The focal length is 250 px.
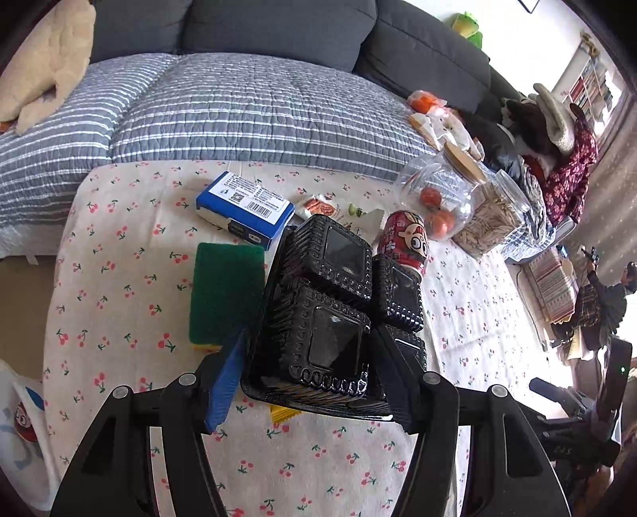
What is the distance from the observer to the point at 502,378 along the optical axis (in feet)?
0.849

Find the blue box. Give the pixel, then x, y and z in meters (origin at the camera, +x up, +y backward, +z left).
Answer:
(245, 206), at (0.061, -0.232, 0.067)

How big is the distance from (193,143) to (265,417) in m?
0.332

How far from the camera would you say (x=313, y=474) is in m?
0.149

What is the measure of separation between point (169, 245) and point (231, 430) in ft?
0.581

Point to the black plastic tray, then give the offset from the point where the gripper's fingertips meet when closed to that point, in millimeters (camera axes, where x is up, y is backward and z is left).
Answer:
(338,314), offset (16, 35, -11)

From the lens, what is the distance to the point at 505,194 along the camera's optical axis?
283mm

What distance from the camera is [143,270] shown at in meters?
0.188

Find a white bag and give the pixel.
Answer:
(16, 429)

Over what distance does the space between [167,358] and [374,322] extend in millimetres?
161

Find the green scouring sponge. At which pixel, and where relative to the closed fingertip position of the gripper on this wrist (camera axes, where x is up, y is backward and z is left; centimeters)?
(227, 290), offset (1.8, -4.8, 6.4)

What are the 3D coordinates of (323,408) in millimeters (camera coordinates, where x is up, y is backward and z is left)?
(-68, -104, -5)

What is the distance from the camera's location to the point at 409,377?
7.0 cm

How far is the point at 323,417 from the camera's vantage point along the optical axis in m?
0.179

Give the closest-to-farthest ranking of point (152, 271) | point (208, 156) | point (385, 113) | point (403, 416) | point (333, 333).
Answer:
point (403, 416) → point (333, 333) → point (152, 271) → point (208, 156) → point (385, 113)

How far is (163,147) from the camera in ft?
0.852

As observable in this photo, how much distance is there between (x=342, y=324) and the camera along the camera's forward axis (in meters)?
0.095

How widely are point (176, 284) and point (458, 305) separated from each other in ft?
1.126

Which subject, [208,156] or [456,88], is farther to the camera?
[456,88]

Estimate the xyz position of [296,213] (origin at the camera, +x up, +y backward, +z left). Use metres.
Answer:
(0.062, -0.274, 0.018)

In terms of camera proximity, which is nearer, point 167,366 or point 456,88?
point 167,366
